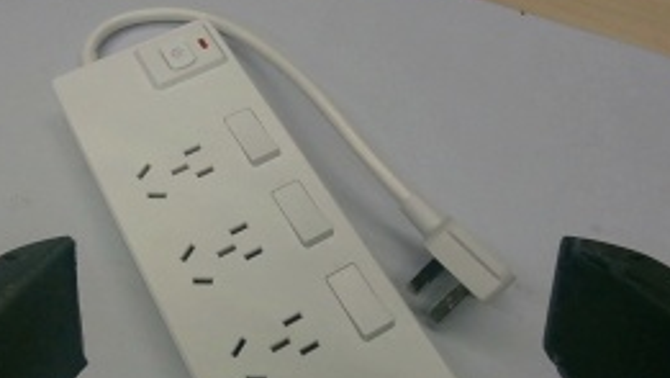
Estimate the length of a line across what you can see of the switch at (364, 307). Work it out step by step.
Real size ≈ 2.8 cm
Opposite edges: (342, 271), (380, 332)
Size in the image = √((380 − 342)² + (332 − 271)²) = 72 px
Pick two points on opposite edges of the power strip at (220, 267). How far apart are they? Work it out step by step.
Real size ≈ 8.3 cm
Opposite edges: (157, 299), (338, 209)
Size in the image = √((338 − 157)² + (299 − 209)²) = 202 px
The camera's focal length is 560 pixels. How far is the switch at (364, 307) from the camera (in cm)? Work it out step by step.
Depth = focal length × real size / size in the image = 560 × 2.8 / 72 = 21.8 cm
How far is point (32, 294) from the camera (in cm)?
8.0
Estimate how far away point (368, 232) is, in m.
0.257
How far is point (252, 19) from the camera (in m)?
0.314
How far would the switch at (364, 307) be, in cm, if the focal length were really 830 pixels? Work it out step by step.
Depth = focal length × real size / size in the image = 830 × 2.8 / 72 = 32.3 cm
